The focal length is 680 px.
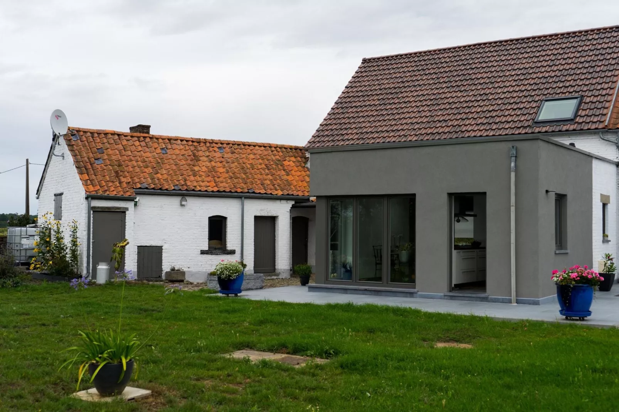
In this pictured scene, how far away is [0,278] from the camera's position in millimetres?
18719

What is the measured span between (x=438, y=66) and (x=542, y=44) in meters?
3.11

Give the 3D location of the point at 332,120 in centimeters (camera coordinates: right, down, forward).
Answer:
(66, -248, 1961)

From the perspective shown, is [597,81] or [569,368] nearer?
[569,368]

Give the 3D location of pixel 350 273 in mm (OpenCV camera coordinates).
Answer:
(1020, 1697, 16984)

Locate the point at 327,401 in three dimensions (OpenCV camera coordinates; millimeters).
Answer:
(179, 1914, 6609)

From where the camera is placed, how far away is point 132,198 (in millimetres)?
21422

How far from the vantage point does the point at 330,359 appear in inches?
340

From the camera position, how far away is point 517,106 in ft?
59.0

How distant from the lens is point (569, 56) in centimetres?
1953

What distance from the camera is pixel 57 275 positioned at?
20953 millimetres

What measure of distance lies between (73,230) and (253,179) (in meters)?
6.56

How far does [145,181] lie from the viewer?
2217 centimetres

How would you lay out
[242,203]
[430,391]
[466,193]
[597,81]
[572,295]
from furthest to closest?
[242,203]
[597,81]
[466,193]
[572,295]
[430,391]

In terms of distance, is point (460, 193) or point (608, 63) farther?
point (608, 63)

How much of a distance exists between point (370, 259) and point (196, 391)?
9884mm

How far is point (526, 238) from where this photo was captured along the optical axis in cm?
1423

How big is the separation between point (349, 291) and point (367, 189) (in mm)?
2571

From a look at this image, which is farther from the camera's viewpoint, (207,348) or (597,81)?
(597,81)

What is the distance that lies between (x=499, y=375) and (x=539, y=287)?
23.6ft

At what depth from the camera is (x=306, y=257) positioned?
2583 cm

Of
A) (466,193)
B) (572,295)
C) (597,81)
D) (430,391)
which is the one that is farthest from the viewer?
(597,81)

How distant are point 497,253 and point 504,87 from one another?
623 centimetres
